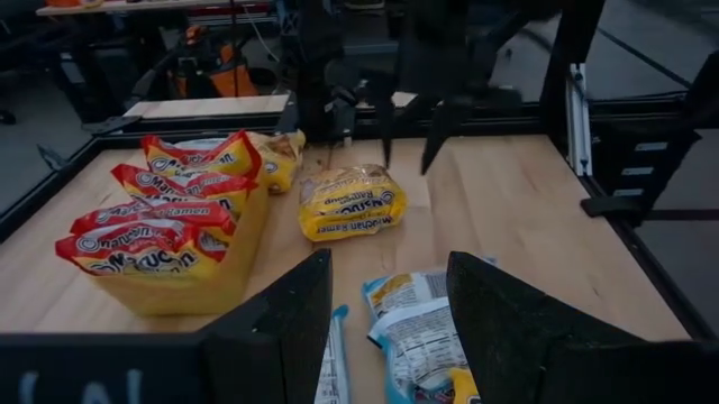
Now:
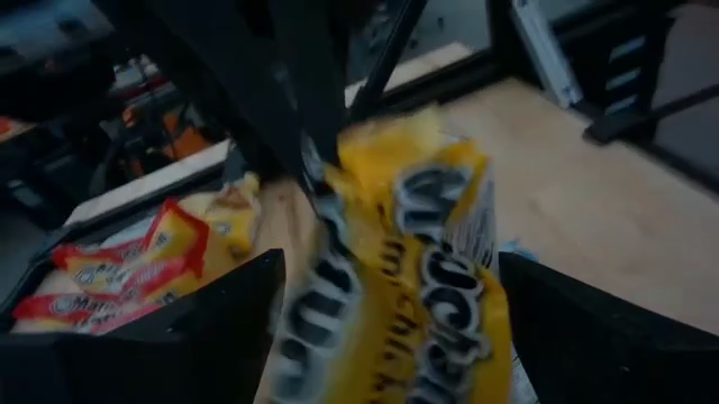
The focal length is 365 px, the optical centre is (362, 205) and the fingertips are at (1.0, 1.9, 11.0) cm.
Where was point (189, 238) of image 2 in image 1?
[246, 165]
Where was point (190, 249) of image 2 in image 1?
[245, 174]
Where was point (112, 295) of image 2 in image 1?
[179, 185]
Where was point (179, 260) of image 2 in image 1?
[236, 179]
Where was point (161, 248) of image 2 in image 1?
[223, 165]
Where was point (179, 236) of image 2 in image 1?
[240, 161]
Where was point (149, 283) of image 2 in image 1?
[211, 187]
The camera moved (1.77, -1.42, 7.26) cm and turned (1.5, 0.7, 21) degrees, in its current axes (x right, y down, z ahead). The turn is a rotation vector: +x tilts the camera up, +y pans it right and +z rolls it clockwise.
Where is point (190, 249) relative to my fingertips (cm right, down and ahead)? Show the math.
Match in image 1: (245, 174)
Lens distortion: small
With the camera's turn undone = (245, 174) rotated by (-1.5, -0.7, -21) degrees = (239, 228)
Disparity in x = 239 - 190 = 49 px
Pixels from centre = 239 - 362 = -123 px
Depth = (focal length * move right - pixels from centre * move ahead) / disparity = (365 * 1.77 - (-123) * 7.26) / 49 = (646.05 - (-892.98)) / 49 = 1539.03 / 49 = 31.4 cm
Right of the camera = (x - centre x) * depth / focal length = (190 - 362) * 31.4 / 365 = -14.8 cm
Down from the camera = (y - centre y) * depth / focal length = (249 - 205) * 31.4 / 365 = 3.8 cm
From the fingertips = (right, down, depth) - fingertips = (-14.8, 3.8, 31.4) - (1.0, 1.9, 11.0) = (-15.8, 1.9, 20.4) cm
Between the fingers? no
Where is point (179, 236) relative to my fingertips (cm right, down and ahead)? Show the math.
Match in image 1: (240, 161)
Lens distortion: small
With the camera's turn undone = (240, 161) rotated by (-1.5, -0.7, -21) degrees = (229, 218)
Disparity in x = 229 - 179 = 50 px
Pixels from centre = 229 - 362 = -133 px
Depth = (focal length * move right - pixels from centre * move ahead) / disparity = (365 * 1.77 - (-133) * 7.26) / 50 = (646.05 - (-965.58)) / 50 = 1611.63 / 50 = 32.2 cm
Right of the camera ≈ -16.3 cm
Down from the camera ≈ 2.7 cm
From the fingertips = (right, down, depth) - fingertips = (-16.3, 2.7, 32.2) - (1.0, 1.9, 11.0) = (-17.3, 0.8, 21.2) cm
Between the fingers? no
